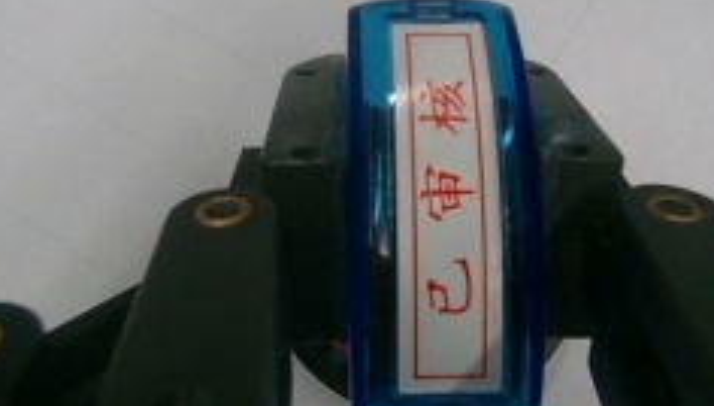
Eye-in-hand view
range to the blue stamp at (443, 210) = 8.7 centimeters
depth reading for the spot at (62, 380) = 6.9 centimeters
closer one (the spot at (71, 295), the spot at (388, 71)) = The spot at (388, 71)
deeper of the spot at (164, 240) and the spot at (92, 259) = The spot at (92, 259)
nearer item, the spot at (364, 165) vs the spot at (65, 104) = The spot at (364, 165)
